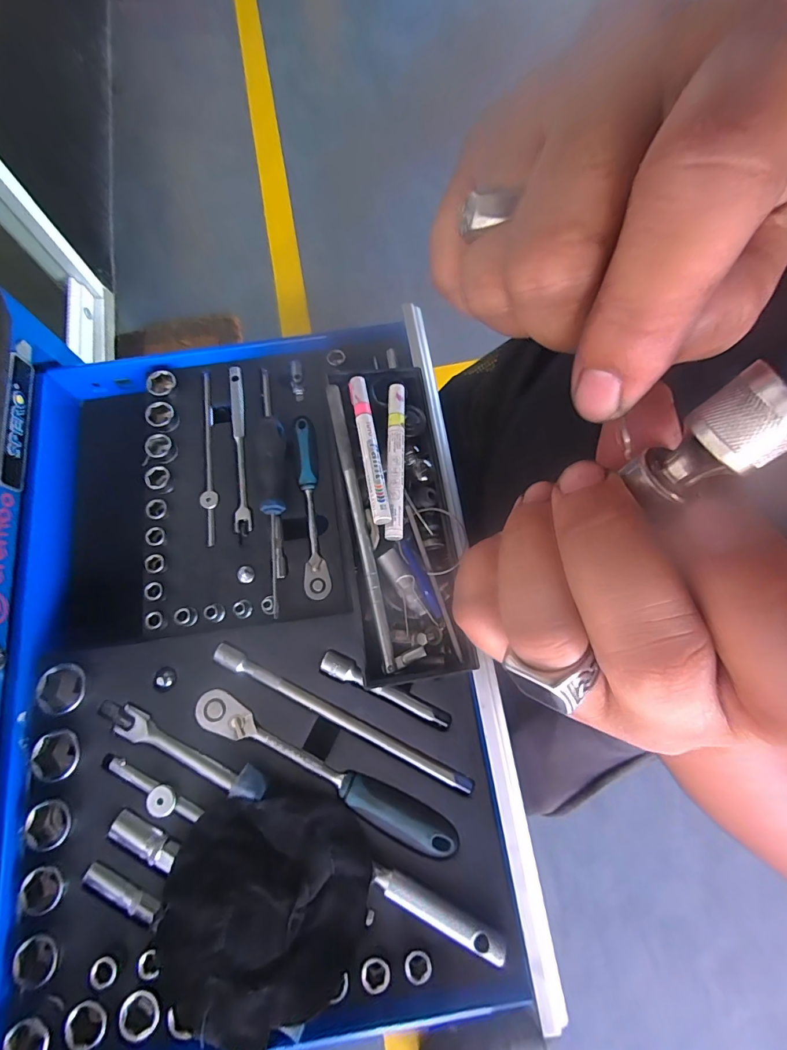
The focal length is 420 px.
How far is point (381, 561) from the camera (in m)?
0.345
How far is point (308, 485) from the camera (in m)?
0.414
